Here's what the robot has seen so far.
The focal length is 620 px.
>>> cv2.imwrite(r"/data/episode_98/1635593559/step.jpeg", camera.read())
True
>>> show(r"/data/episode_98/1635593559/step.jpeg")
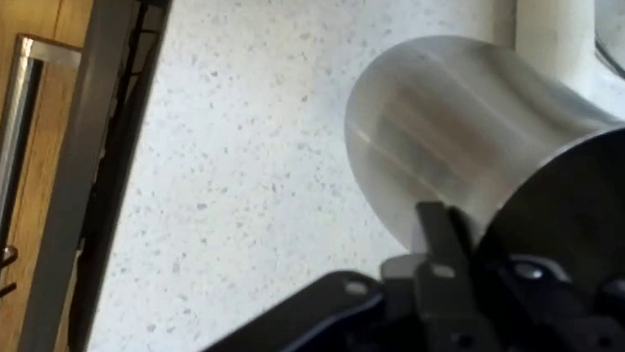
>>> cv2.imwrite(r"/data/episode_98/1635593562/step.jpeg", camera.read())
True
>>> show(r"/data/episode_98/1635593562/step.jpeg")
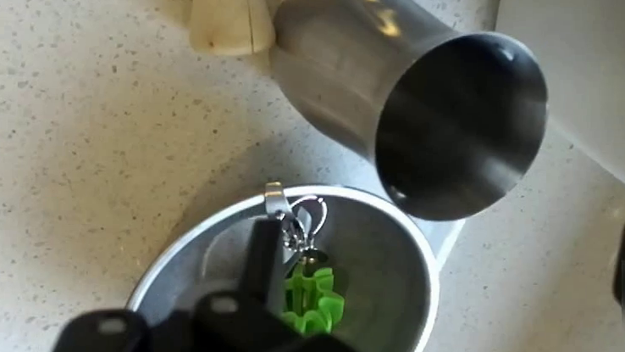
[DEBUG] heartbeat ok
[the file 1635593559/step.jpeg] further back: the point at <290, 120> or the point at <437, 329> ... The point at <290, 120>
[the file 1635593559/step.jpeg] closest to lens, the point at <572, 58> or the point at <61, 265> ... The point at <572, 58>
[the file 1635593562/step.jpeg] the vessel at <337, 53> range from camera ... 292 millimetres
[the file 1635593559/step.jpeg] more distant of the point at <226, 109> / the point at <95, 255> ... The point at <95, 255>
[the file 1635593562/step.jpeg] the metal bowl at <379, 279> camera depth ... 416 millimetres
